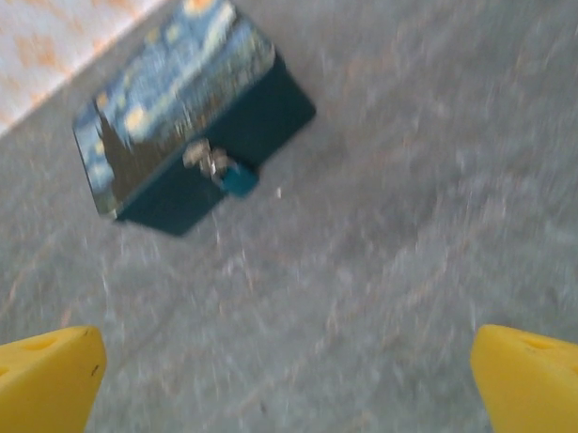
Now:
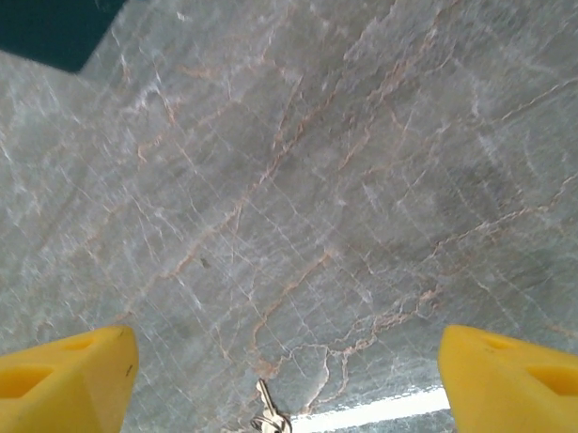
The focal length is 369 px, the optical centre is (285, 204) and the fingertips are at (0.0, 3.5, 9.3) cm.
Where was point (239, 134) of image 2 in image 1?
[302, 310]
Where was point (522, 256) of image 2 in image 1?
out of view
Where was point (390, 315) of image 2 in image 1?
out of view
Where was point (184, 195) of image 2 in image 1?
[253, 349]
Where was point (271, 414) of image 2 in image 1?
out of view
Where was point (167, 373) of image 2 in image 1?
out of view
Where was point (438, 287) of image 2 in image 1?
out of view
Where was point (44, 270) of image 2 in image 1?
[117, 392]
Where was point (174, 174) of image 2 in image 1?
[246, 330]
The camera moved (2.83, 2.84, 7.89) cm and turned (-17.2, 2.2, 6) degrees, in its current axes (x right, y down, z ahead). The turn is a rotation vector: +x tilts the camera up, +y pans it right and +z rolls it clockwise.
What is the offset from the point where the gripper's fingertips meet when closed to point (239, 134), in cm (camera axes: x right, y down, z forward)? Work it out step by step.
Match in image 1: (302, 310)
Lens distortion: small
With the camera's turn undone = (302, 310) rotated by (17.2, -2.2, -6) degrees = (292, 195)
Disparity in y = 195 - 134 = 61 px
Pixels from centre = 195 - 204 = -9 px
Depth = (focal length * move down - pixels from centre * move ahead) / disparity = (369 * 2.84 - (-9) * 7.89) / 61 = (1047.96 - (-71.01)) / 61 = 1118.97 / 61 = 18.3 cm
Right of the camera = (x - centre x) * depth / focal length = (239 - 285) * 18.3 / 369 = -2.3 cm
Down from the camera = (y - centre y) * depth / focal length = (134 - 204) * 18.3 / 369 = -3.5 cm
From the fingertips = (right, down, depth) - fingertips = (-2.3, -3.5, 18.3) - (0.0, 3.5, 9.3) = (-2.3, -7.0, 9.0) cm
Would closing now pinch that exact spot? no
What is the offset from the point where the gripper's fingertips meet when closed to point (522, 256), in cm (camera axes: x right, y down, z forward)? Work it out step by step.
Match in image 1: out of view, so can't triangulate
Depth by eye: about 13.2 cm
Right of the camera = (x - centre x) * depth / focal length = (522 - 285) * 13.2 / 369 = 8.5 cm
Down from the camera = (y - centre y) * depth / focal length = (256 - 204) * 13.2 / 369 = 1.9 cm
From the fingertips = (right, down, depth) - fingertips = (8.5, 1.9, 13.2) - (0.0, 3.5, 9.3) = (8.5, -1.6, 3.9) cm
Would closing now pinch that exact spot? no
